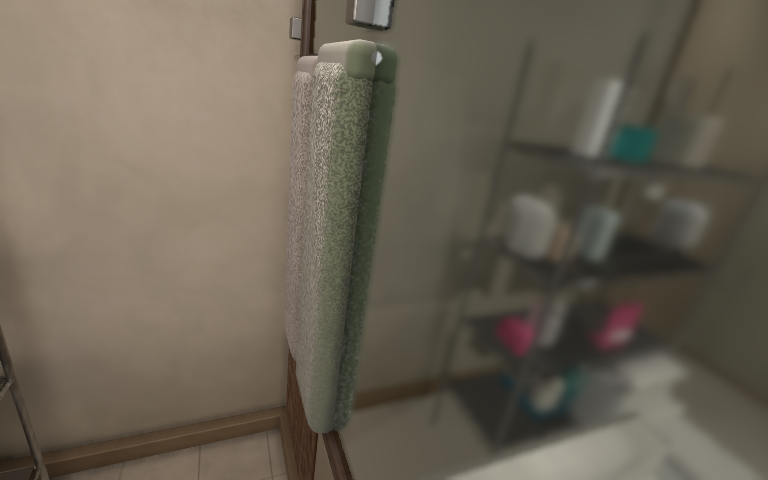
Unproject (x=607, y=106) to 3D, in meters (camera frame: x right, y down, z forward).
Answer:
(0.125, -0.075, 0.209)

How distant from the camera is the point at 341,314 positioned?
677 millimetres

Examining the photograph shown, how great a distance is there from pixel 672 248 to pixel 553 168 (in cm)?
8.6

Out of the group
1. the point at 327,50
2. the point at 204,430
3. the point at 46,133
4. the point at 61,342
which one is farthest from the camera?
the point at 204,430

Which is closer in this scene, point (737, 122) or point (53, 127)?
point (737, 122)

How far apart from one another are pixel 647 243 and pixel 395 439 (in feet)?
1.366

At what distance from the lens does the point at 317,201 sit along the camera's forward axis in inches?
25.56

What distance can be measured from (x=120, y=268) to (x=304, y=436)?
0.922 meters

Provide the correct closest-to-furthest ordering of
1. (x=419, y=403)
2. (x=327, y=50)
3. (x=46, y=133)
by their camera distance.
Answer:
1. (x=419, y=403)
2. (x=327, y=50)
3. (x=46, y=133)

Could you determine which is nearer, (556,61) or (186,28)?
(556,61)

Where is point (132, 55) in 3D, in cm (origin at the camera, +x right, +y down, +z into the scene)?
(-75.4, -55.3, 111.8)

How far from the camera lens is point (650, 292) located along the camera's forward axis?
0.624ft

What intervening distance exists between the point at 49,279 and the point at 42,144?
1.533ft

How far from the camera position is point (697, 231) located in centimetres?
17.1

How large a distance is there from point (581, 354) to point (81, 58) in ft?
4.722

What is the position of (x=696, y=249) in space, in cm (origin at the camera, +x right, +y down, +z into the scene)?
(14.3, 0.4, 17.1)

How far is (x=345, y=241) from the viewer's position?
61.8cm

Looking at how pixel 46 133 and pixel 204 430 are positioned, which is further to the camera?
pixel 204 430

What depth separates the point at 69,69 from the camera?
107.9cm

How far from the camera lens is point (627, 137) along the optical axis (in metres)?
0.199

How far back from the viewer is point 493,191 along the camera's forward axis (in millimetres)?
299

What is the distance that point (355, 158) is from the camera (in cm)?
56.5

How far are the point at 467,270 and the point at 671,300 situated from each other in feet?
0.545
